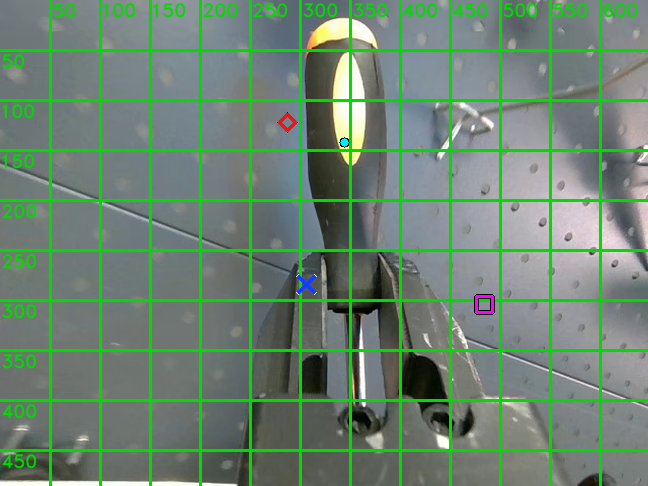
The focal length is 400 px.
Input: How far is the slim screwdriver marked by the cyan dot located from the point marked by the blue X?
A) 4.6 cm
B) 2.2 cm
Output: A
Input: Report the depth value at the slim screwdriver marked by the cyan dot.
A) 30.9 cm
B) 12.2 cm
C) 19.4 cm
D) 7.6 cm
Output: B
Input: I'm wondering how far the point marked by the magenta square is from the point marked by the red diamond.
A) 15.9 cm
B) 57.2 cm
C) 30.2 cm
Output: A
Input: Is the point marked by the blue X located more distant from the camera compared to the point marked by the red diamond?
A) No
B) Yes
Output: A
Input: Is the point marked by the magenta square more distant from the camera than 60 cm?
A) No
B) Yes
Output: A
